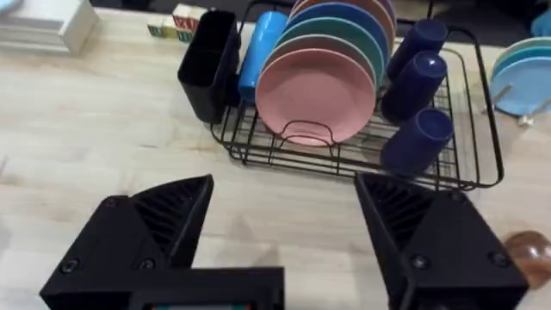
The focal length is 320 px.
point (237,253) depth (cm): 44.6
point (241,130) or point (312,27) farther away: point (241,130)
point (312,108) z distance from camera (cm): 48.7
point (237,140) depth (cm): 53.1
